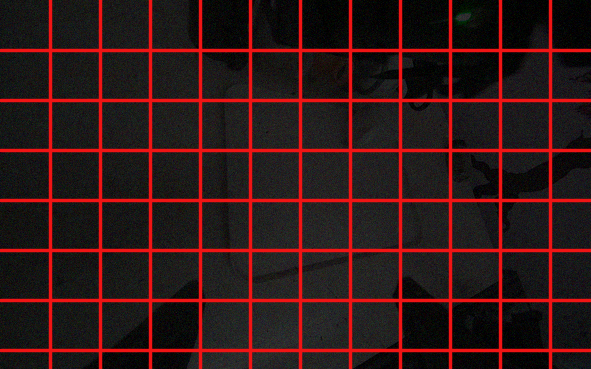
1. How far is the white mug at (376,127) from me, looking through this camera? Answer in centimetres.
35.0 centimetres.
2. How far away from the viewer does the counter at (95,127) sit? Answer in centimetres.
22.7 centimetres.
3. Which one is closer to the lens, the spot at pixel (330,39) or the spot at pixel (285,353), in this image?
The spot at pixel (330,39).
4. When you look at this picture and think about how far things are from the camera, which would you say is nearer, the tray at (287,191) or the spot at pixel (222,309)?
The spot at pixel (222,309).
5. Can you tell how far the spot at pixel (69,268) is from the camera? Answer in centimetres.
18.7 centimetres.
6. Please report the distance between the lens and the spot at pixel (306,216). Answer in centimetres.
31.8 centimetres.
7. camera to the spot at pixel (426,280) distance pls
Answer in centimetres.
40.4 centimetres.
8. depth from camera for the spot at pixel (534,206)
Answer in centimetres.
55.7 centimetres.
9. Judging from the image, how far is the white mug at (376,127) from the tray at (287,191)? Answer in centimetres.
18.0 centimetres.
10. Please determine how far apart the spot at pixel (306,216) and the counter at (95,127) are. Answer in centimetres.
27.5 centimetres.
